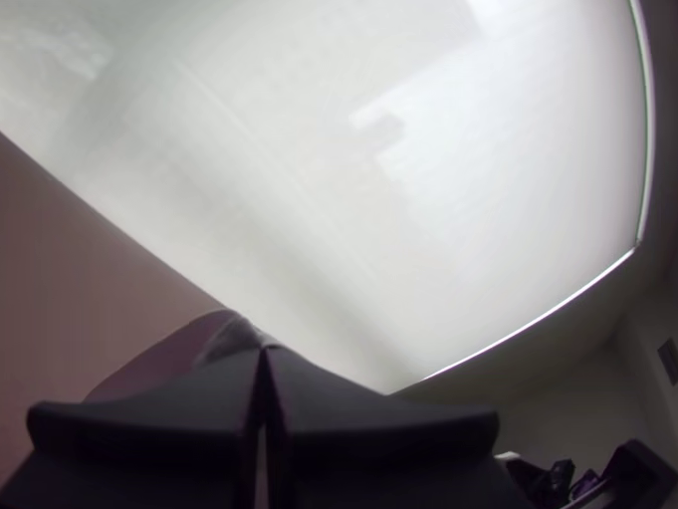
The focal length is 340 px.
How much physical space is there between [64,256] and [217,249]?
1.172 ft

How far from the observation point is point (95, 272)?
1.189ft

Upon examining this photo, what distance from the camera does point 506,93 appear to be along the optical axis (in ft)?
1.983

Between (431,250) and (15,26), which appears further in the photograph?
(431,250)

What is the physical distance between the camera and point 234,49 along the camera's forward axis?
439mm

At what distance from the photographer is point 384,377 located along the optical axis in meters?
1.186

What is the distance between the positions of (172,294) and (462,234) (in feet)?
2.193

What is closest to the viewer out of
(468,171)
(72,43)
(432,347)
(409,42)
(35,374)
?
(35,374)

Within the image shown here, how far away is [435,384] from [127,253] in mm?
1253

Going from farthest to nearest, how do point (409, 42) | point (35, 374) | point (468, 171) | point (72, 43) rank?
point (468, 171) > point (409, 42) > point (72, 43) > point (35, 374)

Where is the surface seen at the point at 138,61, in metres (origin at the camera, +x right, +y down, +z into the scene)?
(-0.284, -0.303, 0.397)

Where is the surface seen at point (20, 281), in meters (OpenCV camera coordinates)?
(-0.340, 0.027, 0.252)

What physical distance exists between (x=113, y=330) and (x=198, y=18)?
1.506 ft

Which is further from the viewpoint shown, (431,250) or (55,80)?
(431,250)

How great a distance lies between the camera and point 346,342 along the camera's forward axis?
986 millimetres

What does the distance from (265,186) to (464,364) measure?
3.473 ft

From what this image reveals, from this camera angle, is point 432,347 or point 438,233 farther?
point 432,347

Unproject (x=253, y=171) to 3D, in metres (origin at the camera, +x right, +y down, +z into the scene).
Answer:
(-0.149, -0.149, 0.588)

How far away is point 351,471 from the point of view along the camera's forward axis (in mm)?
40

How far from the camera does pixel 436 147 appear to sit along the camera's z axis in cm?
65.6

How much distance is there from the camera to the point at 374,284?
857 millimetres

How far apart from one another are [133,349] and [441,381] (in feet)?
4.038

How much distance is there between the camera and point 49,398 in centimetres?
22.7
